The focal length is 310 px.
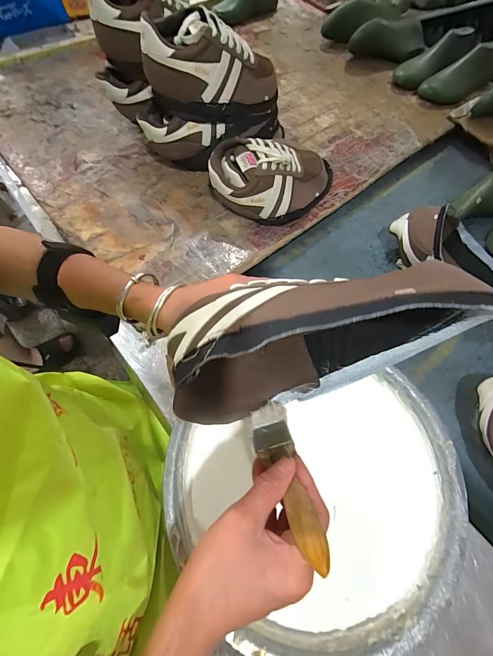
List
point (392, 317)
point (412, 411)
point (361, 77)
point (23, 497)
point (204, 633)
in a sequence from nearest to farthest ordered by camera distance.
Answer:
point (23, 497) → point (204, 633) → point (392, 317) → point (412, 411) → point (361, 77)

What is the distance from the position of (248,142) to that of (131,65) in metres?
0.258

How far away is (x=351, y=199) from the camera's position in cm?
66.1

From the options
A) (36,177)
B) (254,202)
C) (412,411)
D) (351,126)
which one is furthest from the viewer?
(351,126)

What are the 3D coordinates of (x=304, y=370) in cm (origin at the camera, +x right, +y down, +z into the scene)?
(6.3, 4.4, 33.2)

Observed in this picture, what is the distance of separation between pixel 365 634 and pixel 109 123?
973mm

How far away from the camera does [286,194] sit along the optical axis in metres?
0.564

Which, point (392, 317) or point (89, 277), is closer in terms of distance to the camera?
point (392, 317)

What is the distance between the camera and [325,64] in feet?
2.771

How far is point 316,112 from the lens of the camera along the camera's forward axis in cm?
75.6

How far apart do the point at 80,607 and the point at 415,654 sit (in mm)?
388

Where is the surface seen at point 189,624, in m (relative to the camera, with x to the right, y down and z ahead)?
(-0.033, 0.173, 0.186)

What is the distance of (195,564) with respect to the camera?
0.200m

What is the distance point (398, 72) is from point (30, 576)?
44.36 inches

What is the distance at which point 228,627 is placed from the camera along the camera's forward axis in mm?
187

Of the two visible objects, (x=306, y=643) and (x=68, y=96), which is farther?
(x=68, y=96)

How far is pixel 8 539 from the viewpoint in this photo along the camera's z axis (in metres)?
0.148

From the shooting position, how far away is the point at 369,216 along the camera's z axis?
684 millimetres

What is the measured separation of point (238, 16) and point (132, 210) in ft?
3.092

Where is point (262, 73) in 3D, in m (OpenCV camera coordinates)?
(0.031, -0.477, 0.568)

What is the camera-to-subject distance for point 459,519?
0.335 metres

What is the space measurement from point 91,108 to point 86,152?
16.6 cm

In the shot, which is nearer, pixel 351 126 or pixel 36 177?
pixel 36 177
